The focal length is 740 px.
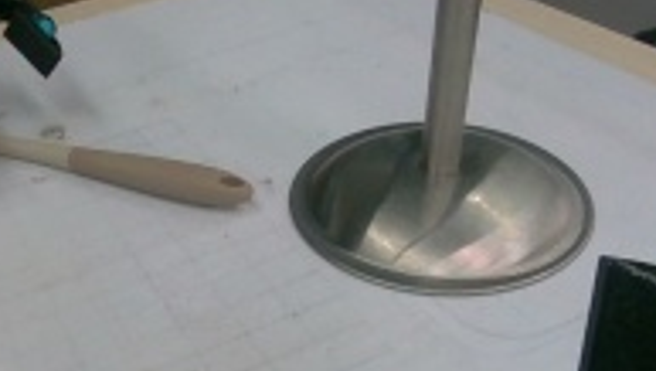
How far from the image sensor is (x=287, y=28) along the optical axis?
59.1cm

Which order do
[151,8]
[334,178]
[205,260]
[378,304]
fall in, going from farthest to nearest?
[151,8] > [334,178] > [205,260] > [378,304]

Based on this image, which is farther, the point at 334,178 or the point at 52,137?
the point at 52,137

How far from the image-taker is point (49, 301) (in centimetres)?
33.1

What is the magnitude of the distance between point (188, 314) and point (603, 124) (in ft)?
0.886

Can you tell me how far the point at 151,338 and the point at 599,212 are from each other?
226mm

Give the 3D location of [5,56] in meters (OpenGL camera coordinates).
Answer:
(-0.259, 0.106, -0.571)

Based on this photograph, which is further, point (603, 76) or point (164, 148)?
point (603, 76)

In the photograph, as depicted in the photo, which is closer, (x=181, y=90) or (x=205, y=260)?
(x=205, y=260)

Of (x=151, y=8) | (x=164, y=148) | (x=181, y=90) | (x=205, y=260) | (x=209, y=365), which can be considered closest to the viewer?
(x=209, y=365)

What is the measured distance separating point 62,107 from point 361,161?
216 mm

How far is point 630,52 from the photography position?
0.548m

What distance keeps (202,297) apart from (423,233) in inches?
4.32

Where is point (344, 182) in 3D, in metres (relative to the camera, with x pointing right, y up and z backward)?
(0.007, 0.001, -0.404)

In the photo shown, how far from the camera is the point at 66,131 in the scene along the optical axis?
0.467 m

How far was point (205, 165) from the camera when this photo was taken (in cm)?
43.1

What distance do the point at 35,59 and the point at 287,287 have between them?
21.9 cm

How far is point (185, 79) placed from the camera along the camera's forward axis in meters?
0.522

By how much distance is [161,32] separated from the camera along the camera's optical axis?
1.957ft

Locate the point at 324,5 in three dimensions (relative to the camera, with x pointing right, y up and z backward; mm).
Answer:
(-6, 145, -631)

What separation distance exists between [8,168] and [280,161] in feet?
0.544

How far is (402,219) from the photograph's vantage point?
1.233 ft

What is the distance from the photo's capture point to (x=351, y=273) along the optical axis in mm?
350
